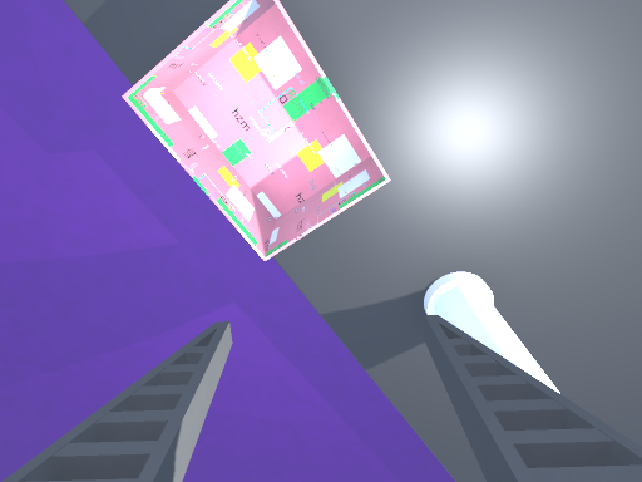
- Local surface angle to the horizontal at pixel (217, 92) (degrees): 0
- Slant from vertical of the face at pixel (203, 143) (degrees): 0
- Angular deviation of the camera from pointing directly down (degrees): 25
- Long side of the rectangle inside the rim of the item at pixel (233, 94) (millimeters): 179
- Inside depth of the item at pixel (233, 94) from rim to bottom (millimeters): 100
